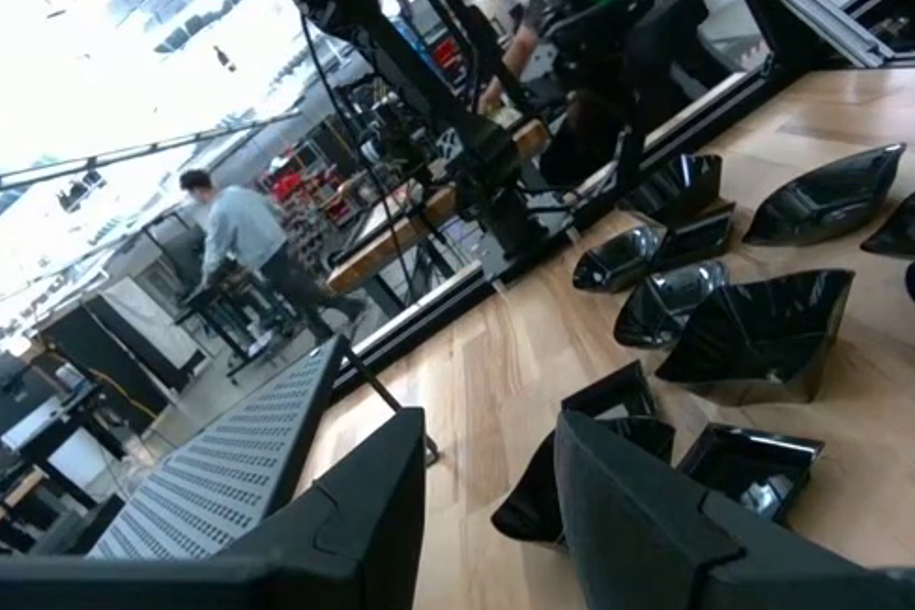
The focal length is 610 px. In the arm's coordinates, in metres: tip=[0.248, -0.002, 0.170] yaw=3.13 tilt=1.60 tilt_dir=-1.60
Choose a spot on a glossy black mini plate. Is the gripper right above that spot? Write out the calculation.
Glossy black mini plate: pixel (826, 203)
Going straight down, the gripper lands: below the picture
Offset right in the picture ≈ 0.202 m
Offset up in the picture ≈ 0.314 m
Picture right, in the arm's axes = (cos(yaw), sin(yaw)) = (cos(3.13), sin(3.13)) = (-1.000, 0.012)
Picture up, in the arm's axes = (-sin(yaw), cos(yaw)) = (-0.012, -1.000)
Move = offset right × picture right + offset up × picture up = 0.202 × (-1.000, 0.012) + 0.314 × (-0.012, -1.000) = (-0.206, -0.312) m
New position = tip + move = (0.248, -0.002) + (-0.206, -0.312) = (0.042, -0.314) m
Length of the move = √((-0.206)² + (-0.312)²) = 0.374 m
Lined up (within 0.02 m)? 0.374 ≥ 0.02, so no
